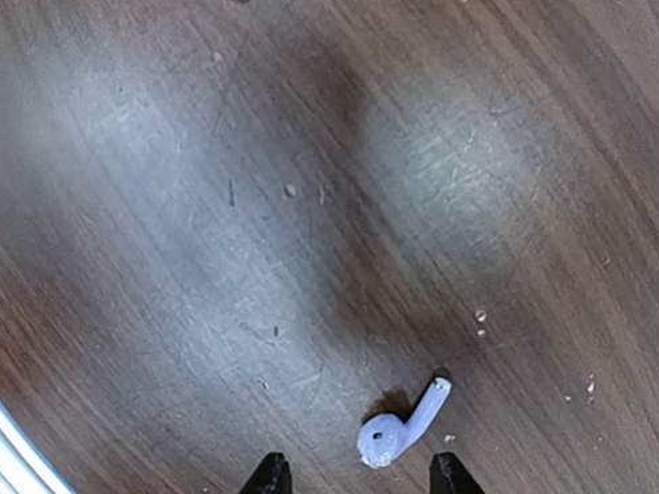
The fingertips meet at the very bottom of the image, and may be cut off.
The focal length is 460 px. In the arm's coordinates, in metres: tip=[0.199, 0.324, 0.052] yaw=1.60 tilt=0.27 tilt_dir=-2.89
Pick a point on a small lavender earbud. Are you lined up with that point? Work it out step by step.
Small lavender earbud: at (386, 437)
Spot straight below the gripper: (367, 392)
Gap right in the image: about 0.006 m
Gap up in the image: about -0.011 m
Image right, in the arm's axes = (cos(yaw), sin(yaw)) = (cos(1.60), sin(1.60)) = (-0.029, 1.000)
Image up, in the arm's axes = (-sin(yaw), cos(yaw)) = (-1.000, -0.029)
Move = gap right * image right + gap up * image up = 0.006 * (-0.029, 1.000) + (-0.011) * (-1.000, -0.029) = (0.011, 0.006) m
New position = tip + move = (0.199, 0.324) + (0.011, 0.006) = (0.210, 0.330) m
Distance to move = sqrt(0.011^2 + 0.006^2) = 0.013 m
Lined up (within 0.02 m)? 0.013 < 0.02, so yes
